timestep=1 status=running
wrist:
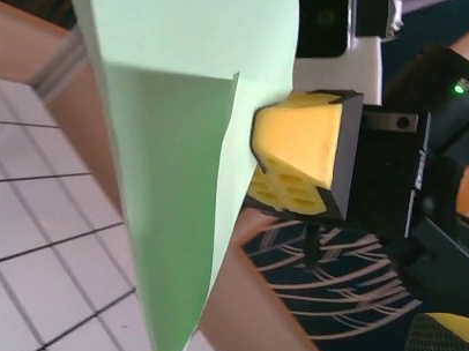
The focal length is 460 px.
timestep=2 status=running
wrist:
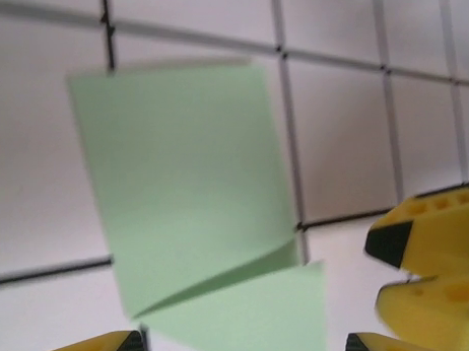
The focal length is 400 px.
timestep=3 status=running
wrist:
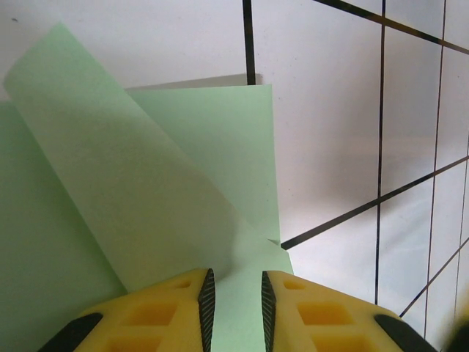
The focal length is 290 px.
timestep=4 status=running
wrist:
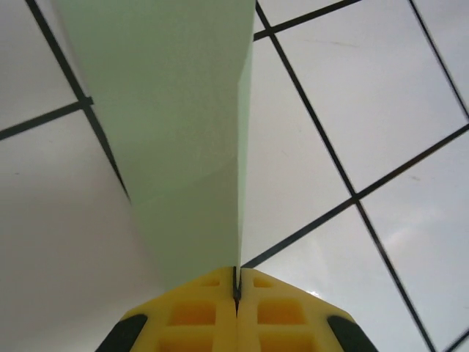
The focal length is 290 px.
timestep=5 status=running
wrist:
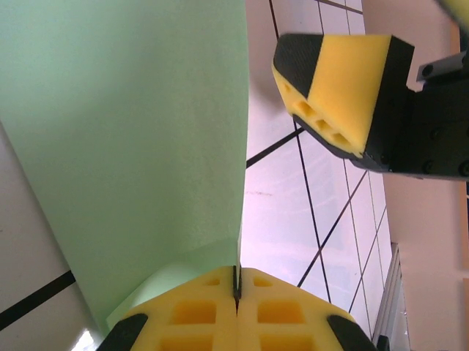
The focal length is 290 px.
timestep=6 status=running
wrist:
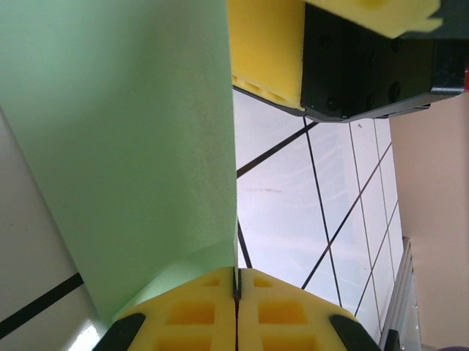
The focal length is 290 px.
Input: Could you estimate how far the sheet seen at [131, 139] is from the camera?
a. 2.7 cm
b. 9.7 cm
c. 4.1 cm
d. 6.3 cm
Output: b.
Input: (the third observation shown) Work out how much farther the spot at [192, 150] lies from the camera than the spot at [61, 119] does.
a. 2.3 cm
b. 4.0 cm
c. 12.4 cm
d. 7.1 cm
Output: a.
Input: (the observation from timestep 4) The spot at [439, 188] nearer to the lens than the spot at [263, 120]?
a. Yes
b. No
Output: b.
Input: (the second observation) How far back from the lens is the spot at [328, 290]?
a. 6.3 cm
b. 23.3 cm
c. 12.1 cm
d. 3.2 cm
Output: b.
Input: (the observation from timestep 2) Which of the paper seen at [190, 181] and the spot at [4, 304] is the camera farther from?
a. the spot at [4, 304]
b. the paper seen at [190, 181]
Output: b.
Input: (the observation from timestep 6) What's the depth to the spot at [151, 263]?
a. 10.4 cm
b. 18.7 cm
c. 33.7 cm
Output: a.
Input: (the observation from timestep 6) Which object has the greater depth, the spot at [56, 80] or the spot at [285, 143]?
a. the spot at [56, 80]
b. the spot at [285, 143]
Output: b.
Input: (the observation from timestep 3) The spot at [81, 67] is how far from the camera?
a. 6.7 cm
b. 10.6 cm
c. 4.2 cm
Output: a.
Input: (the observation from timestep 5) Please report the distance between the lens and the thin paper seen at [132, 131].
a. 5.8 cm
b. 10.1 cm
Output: b.
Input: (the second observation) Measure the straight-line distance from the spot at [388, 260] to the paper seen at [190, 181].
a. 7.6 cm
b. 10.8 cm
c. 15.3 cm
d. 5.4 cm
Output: b.
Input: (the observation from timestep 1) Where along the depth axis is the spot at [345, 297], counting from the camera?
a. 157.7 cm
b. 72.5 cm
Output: b.
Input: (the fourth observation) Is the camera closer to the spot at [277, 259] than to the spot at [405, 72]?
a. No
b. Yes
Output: b.
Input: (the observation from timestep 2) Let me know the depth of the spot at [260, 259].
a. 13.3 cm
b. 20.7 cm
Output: b.
